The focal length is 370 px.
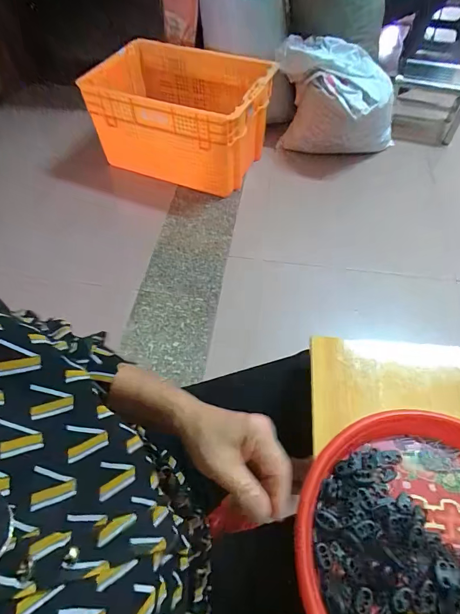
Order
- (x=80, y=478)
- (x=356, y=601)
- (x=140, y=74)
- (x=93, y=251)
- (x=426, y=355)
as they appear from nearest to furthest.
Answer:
1. (x=80, y=478)
2. (x=356, y=601)
3. (x=426, y=355)
4. (x=140, y=74)
5. (x=93, y=251)

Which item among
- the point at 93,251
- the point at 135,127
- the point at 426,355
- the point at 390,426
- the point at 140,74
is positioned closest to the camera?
the point at 390,426

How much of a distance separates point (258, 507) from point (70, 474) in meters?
0.151

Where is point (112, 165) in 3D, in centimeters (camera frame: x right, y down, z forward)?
(-47.8, -57.4, 147.9)

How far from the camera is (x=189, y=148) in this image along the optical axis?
4.117 ft

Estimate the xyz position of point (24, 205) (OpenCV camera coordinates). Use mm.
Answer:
(-916, -451, 1628)

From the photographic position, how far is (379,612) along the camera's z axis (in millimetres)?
295

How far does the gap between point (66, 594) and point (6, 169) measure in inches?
71.76

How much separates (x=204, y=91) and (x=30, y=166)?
0.820 meters

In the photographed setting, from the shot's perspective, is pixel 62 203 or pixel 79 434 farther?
pixel 62 203

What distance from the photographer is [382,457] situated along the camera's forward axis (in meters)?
0.361

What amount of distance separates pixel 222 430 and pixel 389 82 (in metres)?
1.665

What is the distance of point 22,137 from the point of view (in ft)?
5.106

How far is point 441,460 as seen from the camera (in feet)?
1.183

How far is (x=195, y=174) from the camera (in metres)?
1.349

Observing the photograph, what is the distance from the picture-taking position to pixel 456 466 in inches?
14.12

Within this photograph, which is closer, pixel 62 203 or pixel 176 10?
pixel 176 10

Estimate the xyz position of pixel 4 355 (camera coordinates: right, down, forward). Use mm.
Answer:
(-137, 29, 222)

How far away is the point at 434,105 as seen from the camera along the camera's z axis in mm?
1702

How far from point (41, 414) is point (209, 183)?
1250 mm

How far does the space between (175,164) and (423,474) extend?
126.3cm

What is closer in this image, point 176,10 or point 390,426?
point 390,426

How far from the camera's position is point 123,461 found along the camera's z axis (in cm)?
24.8
